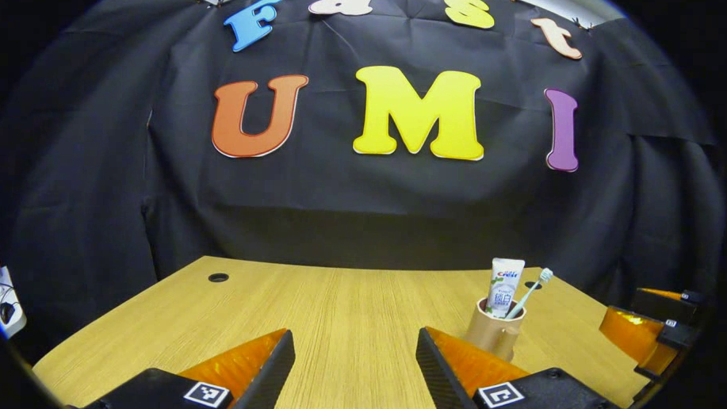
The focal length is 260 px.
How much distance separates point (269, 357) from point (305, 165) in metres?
0.46

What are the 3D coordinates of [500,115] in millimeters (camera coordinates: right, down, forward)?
(314, -242, 493)

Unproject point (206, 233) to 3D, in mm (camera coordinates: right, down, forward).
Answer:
(-388, 71, 537)

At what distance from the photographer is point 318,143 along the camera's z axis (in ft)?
1.68

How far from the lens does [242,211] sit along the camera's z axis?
0.52 meters

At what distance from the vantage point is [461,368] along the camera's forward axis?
0.08m

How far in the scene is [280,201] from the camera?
52.0 centimetres

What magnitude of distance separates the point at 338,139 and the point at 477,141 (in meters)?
0.31

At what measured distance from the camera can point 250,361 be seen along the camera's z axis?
8.8 centimetres

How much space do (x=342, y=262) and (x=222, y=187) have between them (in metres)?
0.34

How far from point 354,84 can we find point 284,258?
0.47 meters

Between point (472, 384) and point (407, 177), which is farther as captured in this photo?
point (407, 177)

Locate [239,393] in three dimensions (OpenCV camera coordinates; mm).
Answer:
(-47, 79, 60)

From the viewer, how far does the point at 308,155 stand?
1.683 feet

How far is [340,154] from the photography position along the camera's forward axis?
519 millimetres

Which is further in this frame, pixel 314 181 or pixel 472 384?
pixel 314 181

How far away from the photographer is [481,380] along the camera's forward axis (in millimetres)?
72

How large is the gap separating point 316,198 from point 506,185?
42.2cm

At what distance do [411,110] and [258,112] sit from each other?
333mm

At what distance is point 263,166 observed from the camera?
0.51 metres
